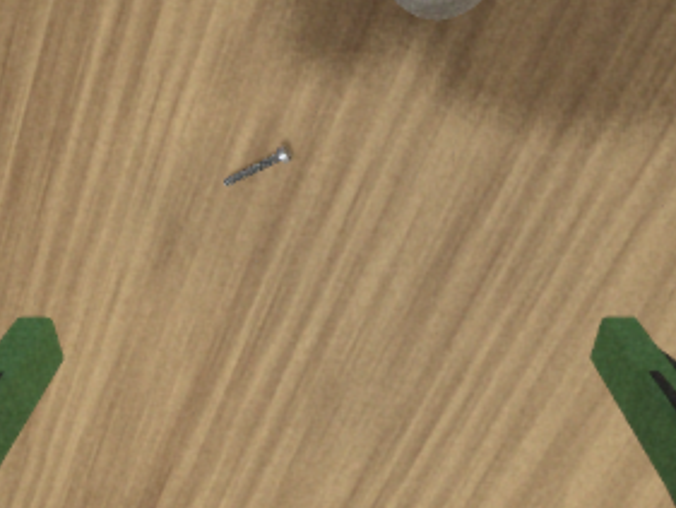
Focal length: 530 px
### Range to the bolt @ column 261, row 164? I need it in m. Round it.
The bolt @ column 261, row 164 sits about 0.22 meters away.

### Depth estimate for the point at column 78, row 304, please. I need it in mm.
It's 267 millimeters away.

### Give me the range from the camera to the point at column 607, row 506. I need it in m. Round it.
It's about 0.24 meters away.

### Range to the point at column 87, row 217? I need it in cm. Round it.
The camera is 25 centimeters from the point at column 87, row 217.

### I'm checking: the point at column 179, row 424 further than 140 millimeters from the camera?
yes

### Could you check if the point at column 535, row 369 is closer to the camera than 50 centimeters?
yes

